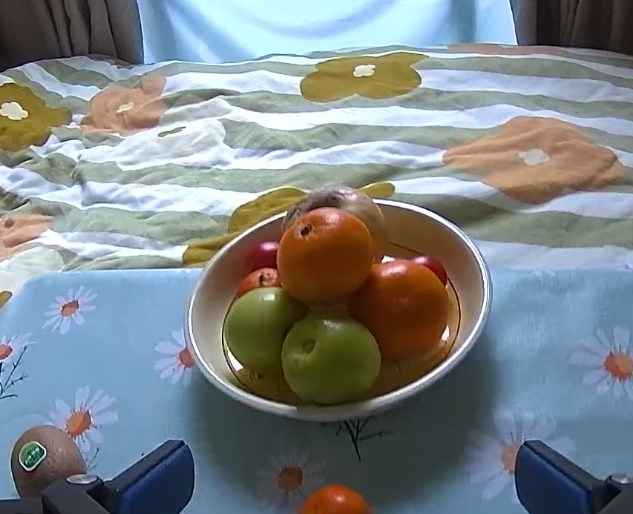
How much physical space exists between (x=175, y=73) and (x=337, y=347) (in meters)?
1.164

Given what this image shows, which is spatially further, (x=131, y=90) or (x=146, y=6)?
(x=146, y=6)

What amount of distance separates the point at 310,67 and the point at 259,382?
1.019m

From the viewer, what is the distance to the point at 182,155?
40.53 inches

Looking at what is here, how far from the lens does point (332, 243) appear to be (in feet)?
0.993

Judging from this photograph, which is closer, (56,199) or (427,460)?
(427,460)

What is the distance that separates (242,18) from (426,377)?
1531 millimetres

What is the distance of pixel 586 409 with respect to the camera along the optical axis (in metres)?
0.287

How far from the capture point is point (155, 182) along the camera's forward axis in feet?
3.204

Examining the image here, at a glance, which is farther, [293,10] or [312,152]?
[293,10]

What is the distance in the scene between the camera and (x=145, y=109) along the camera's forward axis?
4.047ft

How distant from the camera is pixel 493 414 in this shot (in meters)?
0.298

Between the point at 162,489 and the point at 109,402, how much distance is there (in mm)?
274

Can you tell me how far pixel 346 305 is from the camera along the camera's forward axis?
314 millimetres

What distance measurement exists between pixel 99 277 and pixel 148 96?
36.88 inches

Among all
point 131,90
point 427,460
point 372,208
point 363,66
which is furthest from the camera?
point 131,90

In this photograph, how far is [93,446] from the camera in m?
0.326

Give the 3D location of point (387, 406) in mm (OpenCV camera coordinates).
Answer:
(37, 77, 278)

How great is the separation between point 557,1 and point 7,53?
1.649m

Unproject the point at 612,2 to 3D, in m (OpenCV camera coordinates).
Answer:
(0.756, -0.694, 1.194)

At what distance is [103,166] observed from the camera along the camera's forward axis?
3.496 ft

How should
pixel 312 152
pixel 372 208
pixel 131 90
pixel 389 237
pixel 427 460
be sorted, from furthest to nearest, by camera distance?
pixel 131 90
pixel 312 152
pixel 389 237
pixel 372 208
pixel 427 460

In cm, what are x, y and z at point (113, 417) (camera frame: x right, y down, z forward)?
(-13.8, 10.5, 34.3)
